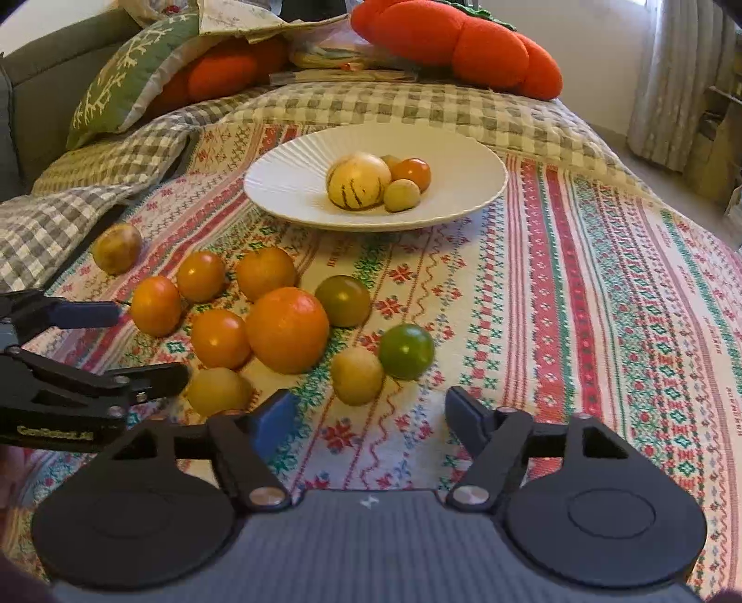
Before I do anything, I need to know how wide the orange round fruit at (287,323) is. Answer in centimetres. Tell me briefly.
Around 4.1 centimetres, I'd say.
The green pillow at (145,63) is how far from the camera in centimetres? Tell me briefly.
Maybe 34.8 centimetres.
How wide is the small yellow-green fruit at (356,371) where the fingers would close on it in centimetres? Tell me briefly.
Maybe 2.4 centimetres.
